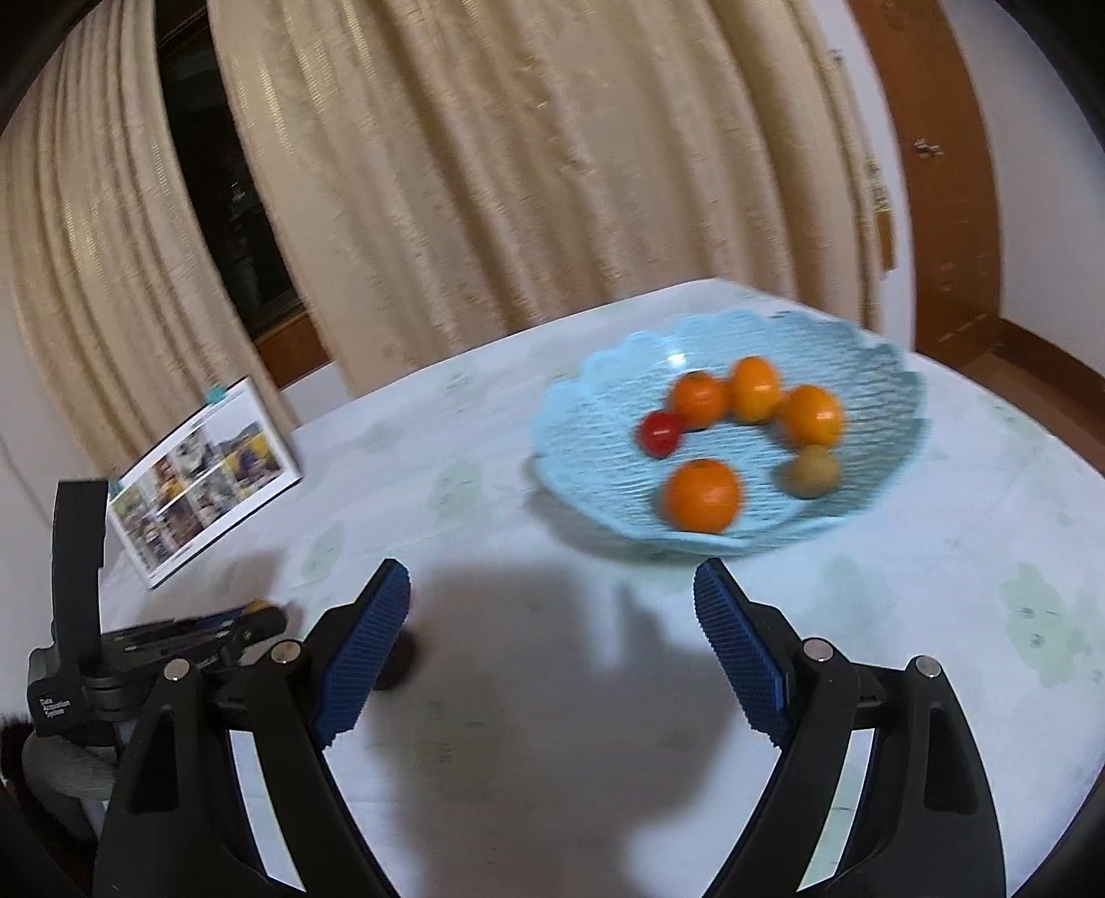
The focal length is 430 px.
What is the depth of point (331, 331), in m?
0.624
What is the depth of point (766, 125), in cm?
58.4
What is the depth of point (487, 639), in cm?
19.1
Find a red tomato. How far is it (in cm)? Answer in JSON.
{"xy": [659, 434], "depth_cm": 24.8}
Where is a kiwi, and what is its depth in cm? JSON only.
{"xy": [809, 470], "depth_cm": 18.0}
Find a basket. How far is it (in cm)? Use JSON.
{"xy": [601, 456], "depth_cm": 24.9}
